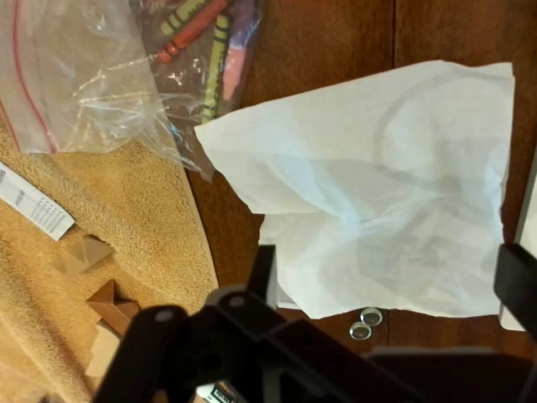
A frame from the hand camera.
Can you estimate how wide the white napkin actually is, in mm?
182
Could you estimate how far the crayon at (x=222, y=20) is from the camera, in mm?
254
